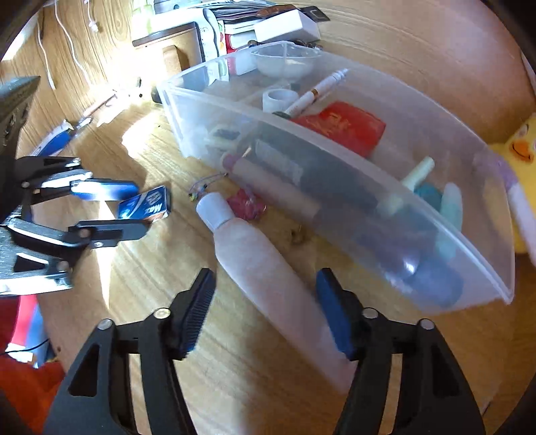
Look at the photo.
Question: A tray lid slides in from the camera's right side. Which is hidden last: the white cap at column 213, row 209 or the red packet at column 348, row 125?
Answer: The white cap.

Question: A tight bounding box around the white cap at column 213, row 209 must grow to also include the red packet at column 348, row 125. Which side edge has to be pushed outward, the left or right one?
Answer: Right.

